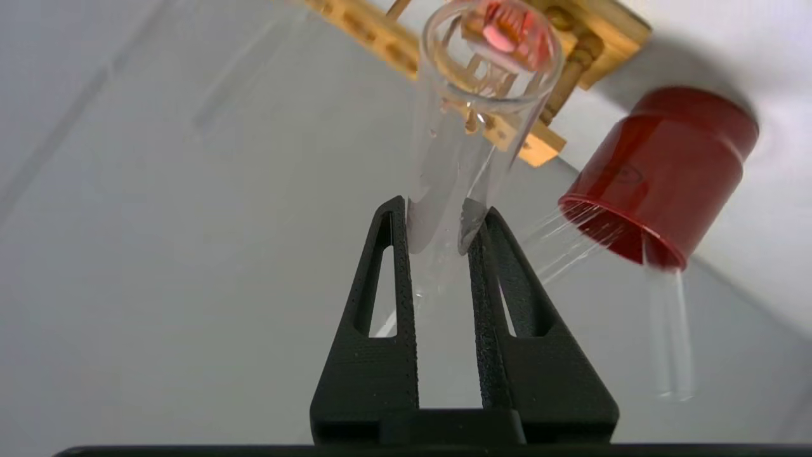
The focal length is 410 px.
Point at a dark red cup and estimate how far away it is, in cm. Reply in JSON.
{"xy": [665, 171], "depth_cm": 22.4}
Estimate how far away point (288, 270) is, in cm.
44.1
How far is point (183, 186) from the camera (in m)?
0.438
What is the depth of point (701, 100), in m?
0.232
